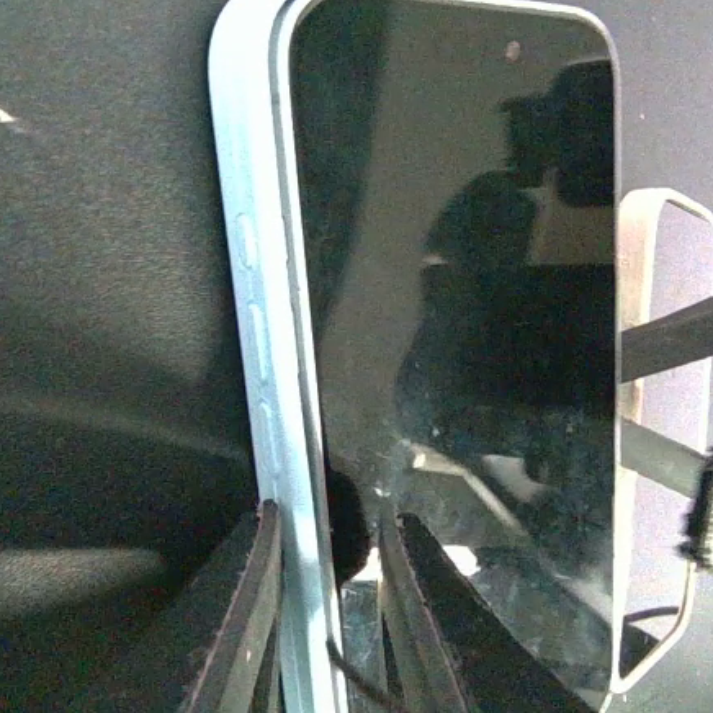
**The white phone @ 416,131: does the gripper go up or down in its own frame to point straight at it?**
up

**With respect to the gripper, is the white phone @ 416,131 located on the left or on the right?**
right

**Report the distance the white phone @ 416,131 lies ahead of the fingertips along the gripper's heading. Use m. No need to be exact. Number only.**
0.03

